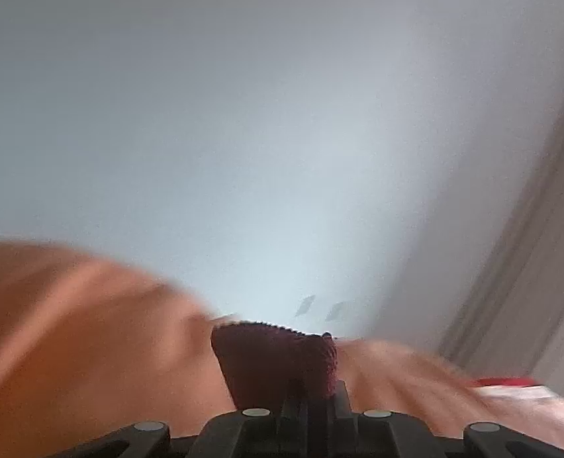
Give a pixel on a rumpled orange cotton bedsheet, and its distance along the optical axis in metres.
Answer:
(13, 346), 0.220 metres

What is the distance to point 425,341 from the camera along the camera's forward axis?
266.9cm

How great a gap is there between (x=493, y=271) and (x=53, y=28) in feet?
8.209

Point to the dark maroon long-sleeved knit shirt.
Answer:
(275,357)

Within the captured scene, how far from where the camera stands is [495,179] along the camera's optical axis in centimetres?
237.6

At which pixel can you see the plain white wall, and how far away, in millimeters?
[179,48], 1264 millimeters

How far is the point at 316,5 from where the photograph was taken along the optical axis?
1.420m

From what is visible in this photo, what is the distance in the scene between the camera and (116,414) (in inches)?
8.56

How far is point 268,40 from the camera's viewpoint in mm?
1395

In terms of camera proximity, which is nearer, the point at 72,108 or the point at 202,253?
the point at 72,108

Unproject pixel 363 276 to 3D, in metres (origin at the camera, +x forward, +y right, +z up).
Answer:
(2.110, 0.347, -0.201)

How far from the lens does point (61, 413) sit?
0.204 metres

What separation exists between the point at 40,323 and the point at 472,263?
2.619 meters

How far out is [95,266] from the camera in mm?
317

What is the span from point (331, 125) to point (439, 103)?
1.803 feet

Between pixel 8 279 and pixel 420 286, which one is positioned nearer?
pixel 8 279

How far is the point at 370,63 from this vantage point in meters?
1.634

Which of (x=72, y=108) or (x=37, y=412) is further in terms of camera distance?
(x=72, y=108)

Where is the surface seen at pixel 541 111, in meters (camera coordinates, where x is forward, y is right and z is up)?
(2.374, 1.381, 0.664)

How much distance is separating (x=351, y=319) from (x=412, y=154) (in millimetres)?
778
